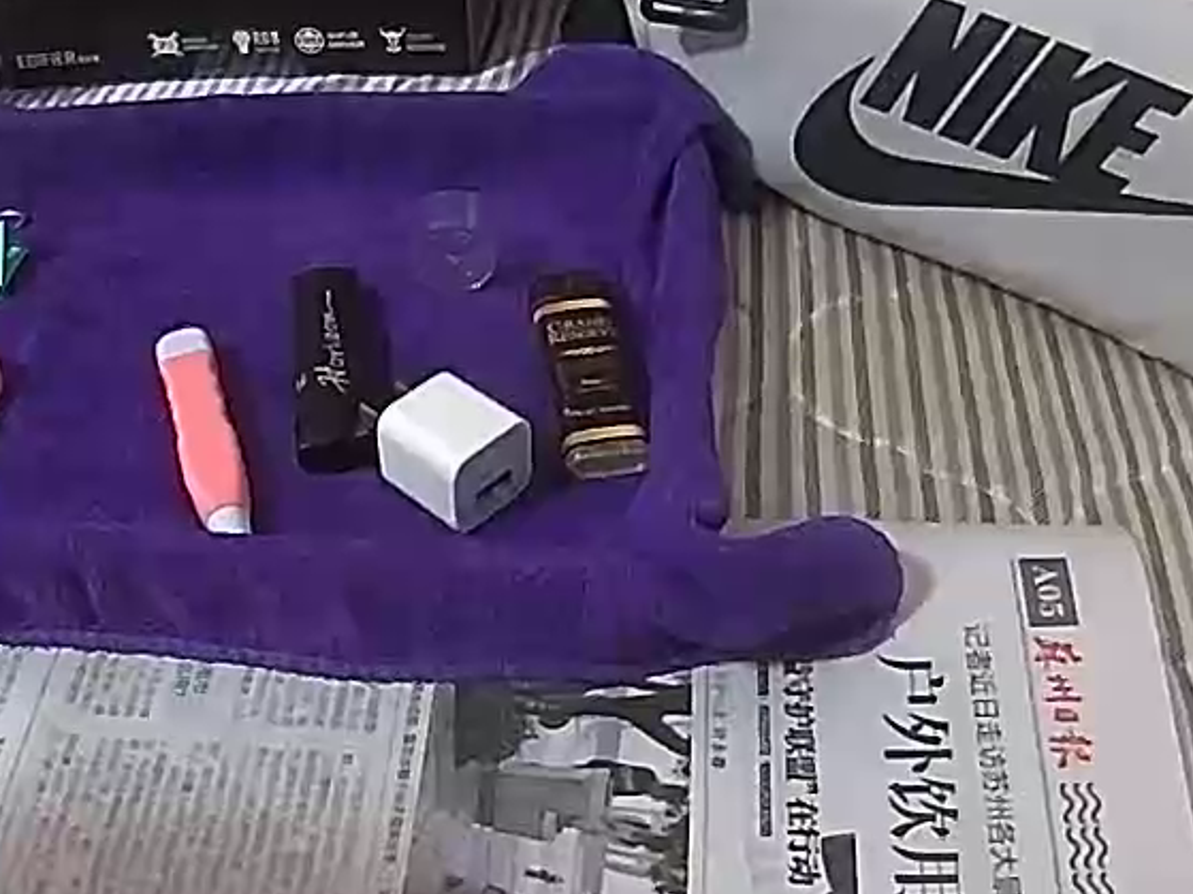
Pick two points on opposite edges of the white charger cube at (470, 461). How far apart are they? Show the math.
Actual span: about 4.0 cm
Endpoints: (390, 403), (518, 496)
Apparent span = sqrt((518 - 390)^2 + (496 - 403)^2) = 158 px
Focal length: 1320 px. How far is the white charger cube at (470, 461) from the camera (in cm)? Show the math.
Distance from the camera = focal length * actual span / apparent span = 1320 * 4.0 / 158 = 33.4 cm
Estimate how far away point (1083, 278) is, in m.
0.361
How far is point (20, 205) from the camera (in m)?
0.443
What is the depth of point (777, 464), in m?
0.350
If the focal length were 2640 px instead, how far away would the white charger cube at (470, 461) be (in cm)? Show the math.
Distance from the camera = focal length * actual span / apparent span = 2640 * 4.0 / 158 = 66.8 cm
